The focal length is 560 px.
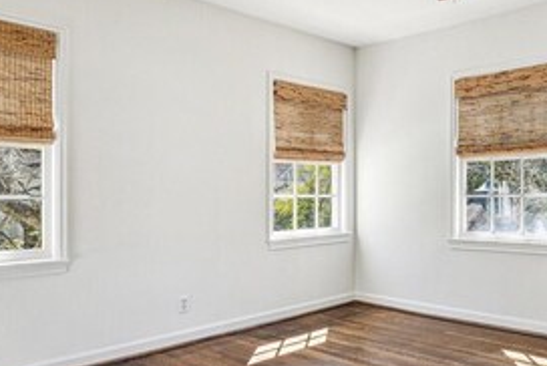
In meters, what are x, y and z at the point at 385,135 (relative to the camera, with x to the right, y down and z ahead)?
(1.16, -0.47, 5.56)

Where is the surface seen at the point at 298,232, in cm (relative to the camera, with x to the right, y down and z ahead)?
(29, 49, 551)

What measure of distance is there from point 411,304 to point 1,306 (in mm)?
3339

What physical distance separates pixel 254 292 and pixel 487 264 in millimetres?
2076

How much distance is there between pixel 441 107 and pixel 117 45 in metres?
2.74

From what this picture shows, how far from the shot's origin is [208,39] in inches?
188

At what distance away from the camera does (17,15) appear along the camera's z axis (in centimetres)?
388

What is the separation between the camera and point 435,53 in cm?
511

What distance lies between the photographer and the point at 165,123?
4.51 metres

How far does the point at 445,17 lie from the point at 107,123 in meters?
2.88

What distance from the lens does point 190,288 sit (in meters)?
4.62

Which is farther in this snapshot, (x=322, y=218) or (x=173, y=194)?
(x=322, y=218)

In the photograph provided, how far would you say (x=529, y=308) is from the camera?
426cm

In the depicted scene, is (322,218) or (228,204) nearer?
(228,204)

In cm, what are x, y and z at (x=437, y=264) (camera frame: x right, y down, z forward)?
(156, 77, 503)

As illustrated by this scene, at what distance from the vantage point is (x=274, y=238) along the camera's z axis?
521cm

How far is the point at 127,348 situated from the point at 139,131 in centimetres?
157

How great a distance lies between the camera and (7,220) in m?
3.92

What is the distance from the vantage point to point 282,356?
406 centimetres

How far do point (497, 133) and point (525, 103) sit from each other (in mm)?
353
